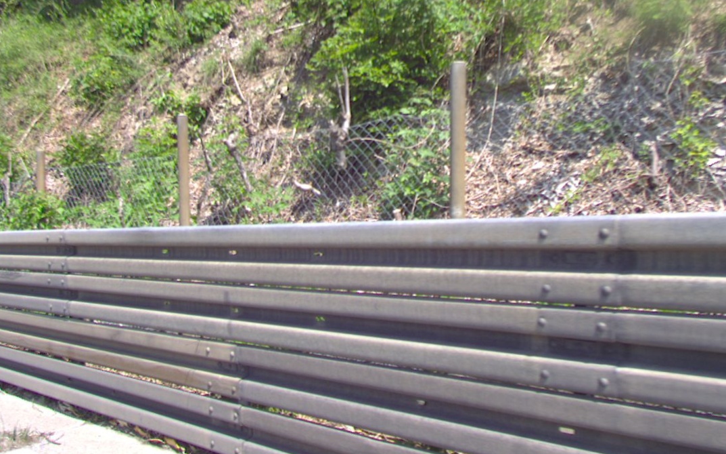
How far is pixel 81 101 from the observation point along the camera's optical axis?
41.0 feet

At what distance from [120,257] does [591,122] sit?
13.1ft

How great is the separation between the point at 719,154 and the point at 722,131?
0.18m

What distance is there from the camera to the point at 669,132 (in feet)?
17.7

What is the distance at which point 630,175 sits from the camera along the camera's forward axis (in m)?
5.49

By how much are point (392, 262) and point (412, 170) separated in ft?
10.6

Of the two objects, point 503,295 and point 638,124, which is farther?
point 638,124

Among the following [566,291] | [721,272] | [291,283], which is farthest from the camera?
[291,283]

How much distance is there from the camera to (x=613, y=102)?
587 centimetres

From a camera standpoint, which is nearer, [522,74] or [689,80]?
[689,80]

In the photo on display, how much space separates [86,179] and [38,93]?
4.75 metres

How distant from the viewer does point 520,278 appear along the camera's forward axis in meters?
2.53

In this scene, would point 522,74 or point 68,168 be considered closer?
point 522,74

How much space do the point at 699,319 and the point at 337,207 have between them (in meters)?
5.03

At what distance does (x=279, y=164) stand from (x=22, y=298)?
343cm

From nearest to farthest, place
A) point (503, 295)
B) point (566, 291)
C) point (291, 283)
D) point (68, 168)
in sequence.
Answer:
point (566, 291)
point (503, 295)
point (291, 283)
point (68, 168)

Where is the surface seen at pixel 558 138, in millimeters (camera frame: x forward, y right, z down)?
(6130, 1755, -772)

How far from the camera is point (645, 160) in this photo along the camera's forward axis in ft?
18.2

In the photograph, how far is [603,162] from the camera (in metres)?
5.65

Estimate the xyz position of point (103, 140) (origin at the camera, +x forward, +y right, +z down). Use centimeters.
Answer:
(1152, -447, -145)

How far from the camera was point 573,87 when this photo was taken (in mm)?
6259

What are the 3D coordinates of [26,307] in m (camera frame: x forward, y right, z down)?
(5.22, -2.64, 0.61)

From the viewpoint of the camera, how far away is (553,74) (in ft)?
21.1
